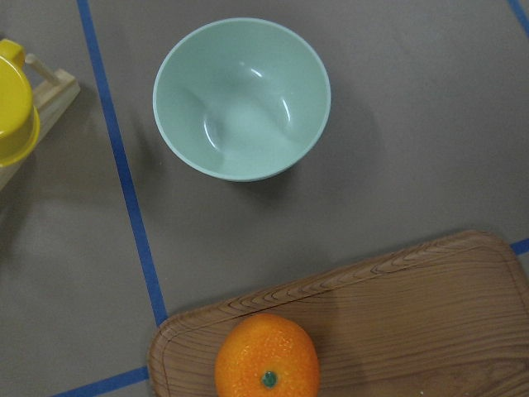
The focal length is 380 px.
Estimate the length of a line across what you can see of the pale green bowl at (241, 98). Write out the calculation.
Physical size ≈ 13.4 cm
Edges: (152, 99), (331, 99)
Size in pixels = 331 − 152 = 179 px
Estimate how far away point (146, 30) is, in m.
0.369
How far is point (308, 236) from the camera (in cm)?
32.0
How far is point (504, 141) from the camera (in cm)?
33.4
